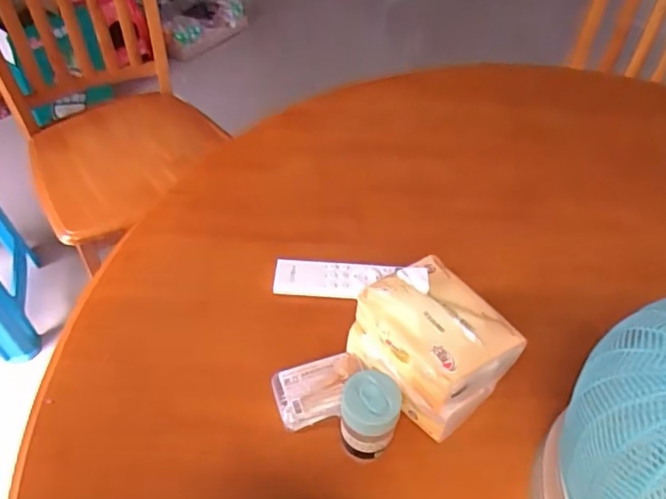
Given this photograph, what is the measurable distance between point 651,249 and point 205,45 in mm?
1973

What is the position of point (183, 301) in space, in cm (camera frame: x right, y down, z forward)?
(-15.5, 5.5, 59.7)

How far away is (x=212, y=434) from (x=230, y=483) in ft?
0.155

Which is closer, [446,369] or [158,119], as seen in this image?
[446,369]

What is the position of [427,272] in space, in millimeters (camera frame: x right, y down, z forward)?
(89, 21, 534)

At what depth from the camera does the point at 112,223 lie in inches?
42.99

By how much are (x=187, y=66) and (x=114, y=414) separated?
1981 mm

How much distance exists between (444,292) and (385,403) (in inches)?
4.89

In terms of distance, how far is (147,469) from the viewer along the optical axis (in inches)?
19.65

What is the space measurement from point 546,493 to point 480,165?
1.501 feet

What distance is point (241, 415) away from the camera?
0.530 m

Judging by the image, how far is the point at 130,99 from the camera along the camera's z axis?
139.7 centimetres

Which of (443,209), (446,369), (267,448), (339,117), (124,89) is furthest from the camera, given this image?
(124,89)

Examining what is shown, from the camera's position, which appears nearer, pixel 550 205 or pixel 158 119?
pixel 550 205

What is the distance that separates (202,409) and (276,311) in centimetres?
13.0

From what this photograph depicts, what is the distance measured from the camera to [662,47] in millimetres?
1205

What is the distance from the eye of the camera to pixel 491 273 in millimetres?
656

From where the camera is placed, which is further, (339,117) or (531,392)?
(339,117)

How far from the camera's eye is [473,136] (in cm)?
83.1

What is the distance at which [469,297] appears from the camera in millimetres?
518

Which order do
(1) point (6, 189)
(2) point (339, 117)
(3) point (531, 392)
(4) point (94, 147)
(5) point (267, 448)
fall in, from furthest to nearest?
1. (1) point (6, 189)
2. (4) point (94, 147)
3. (2) point (339, 117)
4. (3) point (531, 392)
5. (5) point (267, 448)

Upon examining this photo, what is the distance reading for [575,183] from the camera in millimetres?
787

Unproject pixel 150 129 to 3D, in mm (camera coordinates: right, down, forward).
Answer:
(-410, -272, 1295)
